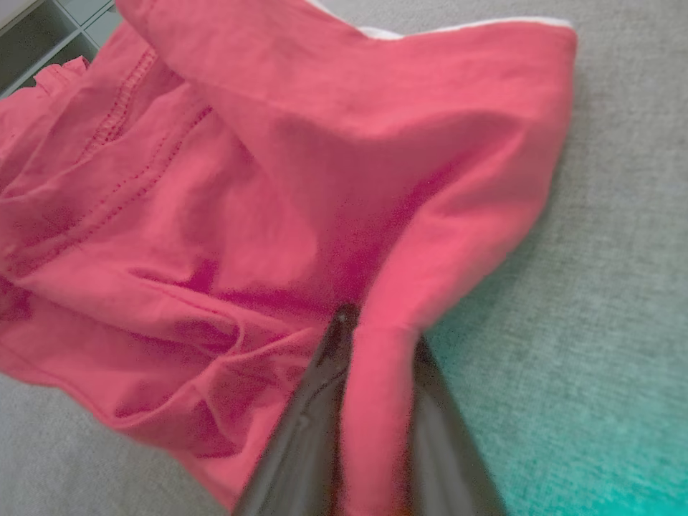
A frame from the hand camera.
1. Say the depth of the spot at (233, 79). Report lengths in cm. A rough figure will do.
9 cm.
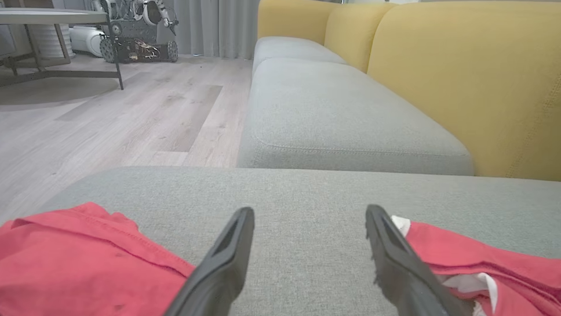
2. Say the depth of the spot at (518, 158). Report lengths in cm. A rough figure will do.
59 cm.
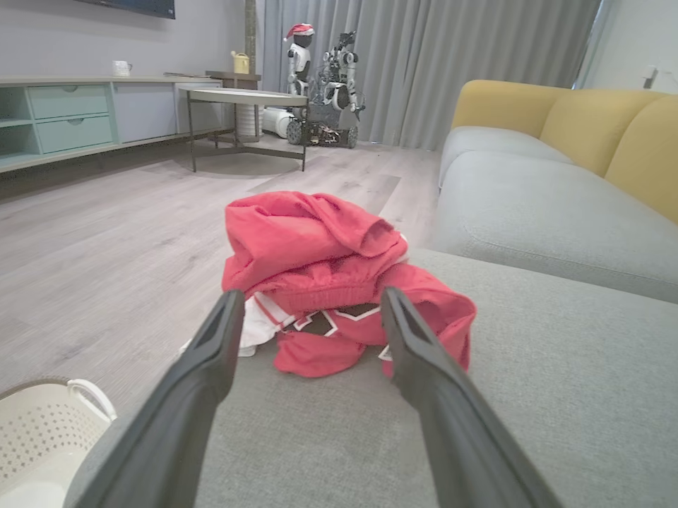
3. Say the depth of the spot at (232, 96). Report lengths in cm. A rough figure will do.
196 cm.
